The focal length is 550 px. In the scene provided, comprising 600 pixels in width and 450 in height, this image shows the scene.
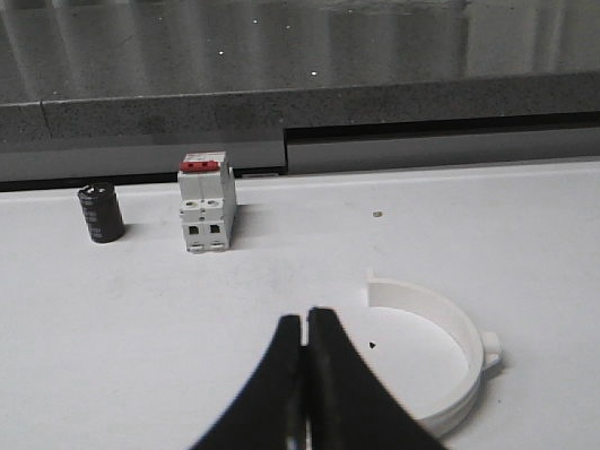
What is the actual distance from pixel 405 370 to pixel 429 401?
2.7 centimetres

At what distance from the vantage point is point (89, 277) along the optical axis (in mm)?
451

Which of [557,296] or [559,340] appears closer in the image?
[559,340]

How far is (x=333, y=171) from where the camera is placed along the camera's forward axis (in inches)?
23.21

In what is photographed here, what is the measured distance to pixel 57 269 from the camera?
46.4 centimetres

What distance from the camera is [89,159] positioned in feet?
1.917

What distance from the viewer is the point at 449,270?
16.83 inches

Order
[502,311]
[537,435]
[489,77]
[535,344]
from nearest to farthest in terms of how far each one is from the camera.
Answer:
[537,435] → [535,344] → [502,311] → [489,77]

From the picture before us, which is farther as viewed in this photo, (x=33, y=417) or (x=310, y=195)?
(x=310, y=195)

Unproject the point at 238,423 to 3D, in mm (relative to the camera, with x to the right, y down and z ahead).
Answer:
(-8, 26, 76)

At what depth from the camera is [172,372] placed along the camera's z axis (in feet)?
1.172

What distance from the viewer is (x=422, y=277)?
423 mm

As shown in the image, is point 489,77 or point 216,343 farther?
point 489,77

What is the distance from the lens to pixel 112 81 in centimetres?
57.8

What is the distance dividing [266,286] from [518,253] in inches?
7.84

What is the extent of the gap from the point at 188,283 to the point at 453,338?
201mm

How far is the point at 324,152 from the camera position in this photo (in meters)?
0.578

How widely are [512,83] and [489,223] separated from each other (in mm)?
137

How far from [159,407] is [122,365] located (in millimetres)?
48

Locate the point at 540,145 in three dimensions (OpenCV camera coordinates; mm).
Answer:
(247, -82, 572)

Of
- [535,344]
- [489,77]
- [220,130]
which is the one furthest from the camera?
[220,130]

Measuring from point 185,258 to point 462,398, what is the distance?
25.4 centimetres

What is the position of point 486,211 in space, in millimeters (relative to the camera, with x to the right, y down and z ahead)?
(166, -12, 496)
